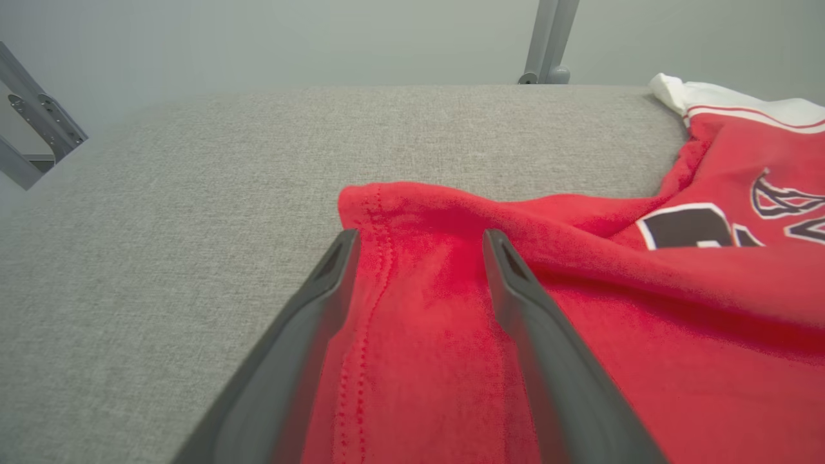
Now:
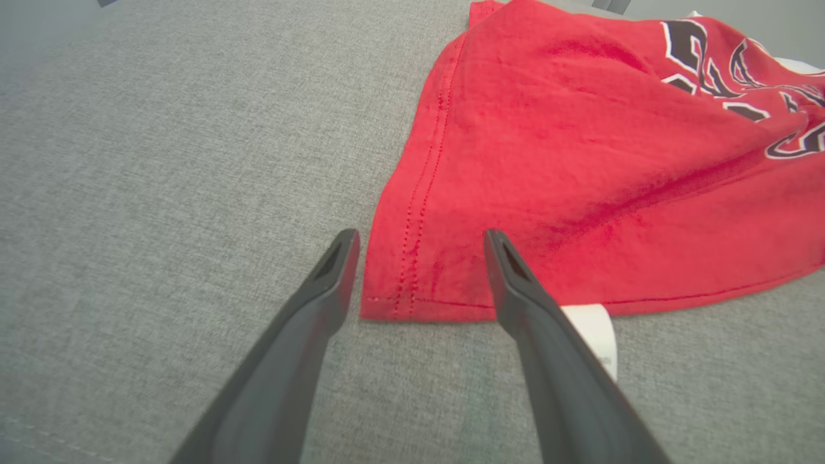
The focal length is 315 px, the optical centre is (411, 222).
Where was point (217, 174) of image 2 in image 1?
out of view
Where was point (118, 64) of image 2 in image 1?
out of view
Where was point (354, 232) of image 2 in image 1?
moved
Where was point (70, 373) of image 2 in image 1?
out of view
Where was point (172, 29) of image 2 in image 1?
out of view
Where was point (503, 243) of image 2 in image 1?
on the gripper
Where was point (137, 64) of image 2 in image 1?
out of view
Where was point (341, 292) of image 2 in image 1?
on the gripper
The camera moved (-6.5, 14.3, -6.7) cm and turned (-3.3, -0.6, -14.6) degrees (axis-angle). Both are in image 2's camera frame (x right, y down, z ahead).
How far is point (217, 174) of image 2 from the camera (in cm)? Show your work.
In image 1: out of view, so can't triangulate
Estimated depth ≈ 13.6 cm
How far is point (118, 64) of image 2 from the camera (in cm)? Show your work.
In image 1: out of view, so can't triangulate
Estimated depth ≈ 17.1 cm
